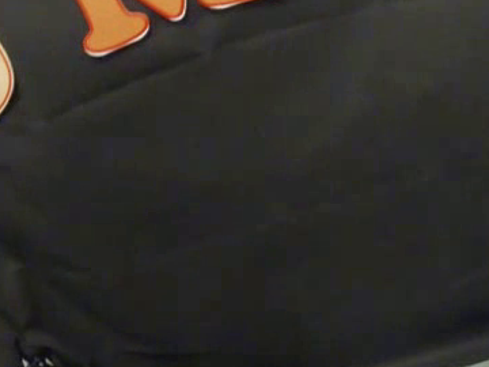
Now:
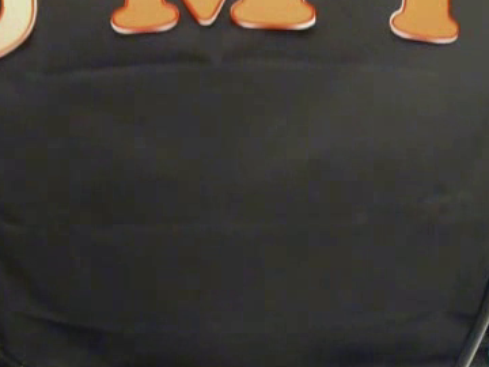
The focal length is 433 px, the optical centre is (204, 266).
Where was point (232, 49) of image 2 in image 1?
[219, 35]
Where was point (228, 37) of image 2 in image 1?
[208, 24]
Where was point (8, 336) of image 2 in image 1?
out of view
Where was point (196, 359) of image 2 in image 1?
[305, 361]
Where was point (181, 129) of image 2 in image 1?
[202, 133]
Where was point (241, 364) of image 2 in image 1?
[353, 357]
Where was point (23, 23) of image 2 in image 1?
[4, 77]
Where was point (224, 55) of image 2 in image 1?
[213, 43]
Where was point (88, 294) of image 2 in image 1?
[174, 320]
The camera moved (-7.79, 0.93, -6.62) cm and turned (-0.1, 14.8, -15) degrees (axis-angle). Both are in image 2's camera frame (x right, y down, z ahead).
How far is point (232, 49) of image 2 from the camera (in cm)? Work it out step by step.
Same point in image 1: (219, 35)
Lens distortion: too large to triangulate
Estimated depth ~ 71.4 cm
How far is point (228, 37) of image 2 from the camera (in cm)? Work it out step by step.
Same point in image 1: (208, 24)
Lens distortion: too large to triangulate
Estimated depth ~ 69.9 cm
